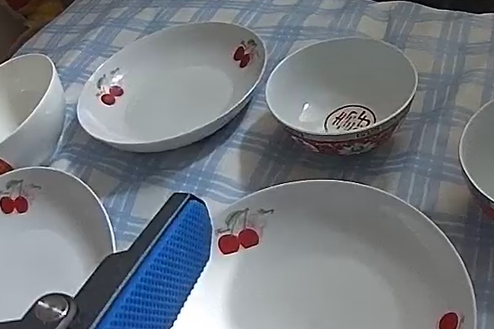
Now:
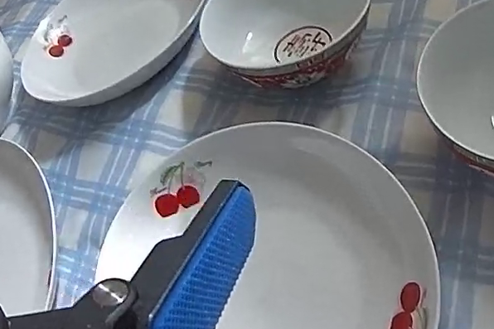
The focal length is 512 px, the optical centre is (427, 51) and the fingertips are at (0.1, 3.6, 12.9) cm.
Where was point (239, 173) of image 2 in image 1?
[296, 222]
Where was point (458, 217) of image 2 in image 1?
[484, 265]
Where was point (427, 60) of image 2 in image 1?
[466, 137]
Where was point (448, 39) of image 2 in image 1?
[483, 122]
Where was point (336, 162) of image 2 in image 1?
[385, 215]
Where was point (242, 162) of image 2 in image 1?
[300, 212]
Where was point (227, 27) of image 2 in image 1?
[287, 98]
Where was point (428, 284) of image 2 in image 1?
[466, 312]
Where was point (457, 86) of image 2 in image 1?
[490, 158]
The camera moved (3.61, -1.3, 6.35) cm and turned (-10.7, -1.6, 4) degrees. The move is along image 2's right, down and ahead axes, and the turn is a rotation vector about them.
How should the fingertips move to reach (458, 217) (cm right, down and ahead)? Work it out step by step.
In image 1: (484, 265)
Lens distortion: too large to triangulate
Depth ≈ 25.8 cm
Right of the camera ≈ 1.6 cm
Down from the camera ≈ 8.7 cm
Offset = (right, down, depth) − fingertips = (1.6, 8.7, 25.8) − (0.1, 3.6, 12.9) = (1.5, 5.1, 12.9) cm
Would closing now pinch that exact spot? no
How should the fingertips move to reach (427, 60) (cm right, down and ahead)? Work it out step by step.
In image 1: (466, 137)
Lens distortion: small
Corrected for the turn = (466, 137) rotated by (10.7, 1.6, -4) degrees = (482, 37)
Disparity in x = 482 − 427 = 55 px
Pixels from centre = 482 − 427 = 55 px
Depth = (focal length × move right − pixels from centre × move ahead) ÷ disparity = (512 × 3.61 − 55 × 6.35) ÷ 55 = (1848.32 − 349.25) ÷ 55 = 1499.07 ÷ 55 = 27.3 cm
Right of the camera = (x − centre x) × depth ÷ focal length = (427 − 427) × 27.3 ÷ 512 = 0.0 cm
Down from the camera = (y − centre y) × depth ÷ focal length = (60 − 51) × 27.3 ÷ 512 = 0.5 cm
Offset = (right, down, depth) − fingertips = (0.0, 0.5, 27.3) − (0.1, 3.6, 12.9) = (-0.1, -3.1, 14.4) cm
Would closing now pinch that exact spot? no
